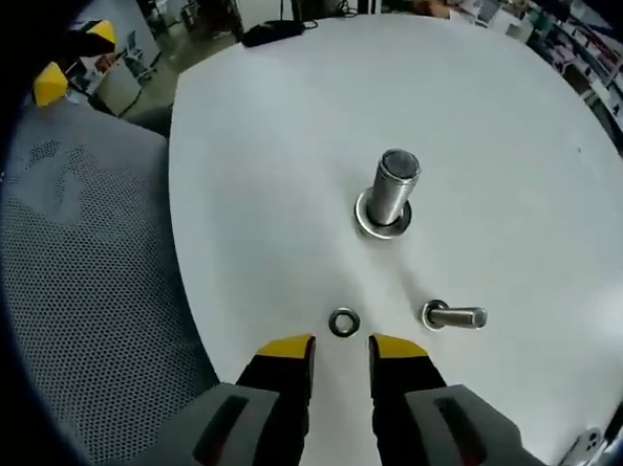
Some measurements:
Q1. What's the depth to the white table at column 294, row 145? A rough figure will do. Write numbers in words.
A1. Nineteen centimetres.

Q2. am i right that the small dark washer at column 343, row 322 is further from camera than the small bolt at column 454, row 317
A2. Yep.

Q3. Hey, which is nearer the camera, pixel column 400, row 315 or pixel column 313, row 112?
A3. Pixel column 400, row 315.

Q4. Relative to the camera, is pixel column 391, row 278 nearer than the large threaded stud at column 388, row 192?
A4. Nope.

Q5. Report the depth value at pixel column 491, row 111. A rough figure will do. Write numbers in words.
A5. Eighteen centimetres.

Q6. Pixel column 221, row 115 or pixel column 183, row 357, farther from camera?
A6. Pixel column 221, row 115.

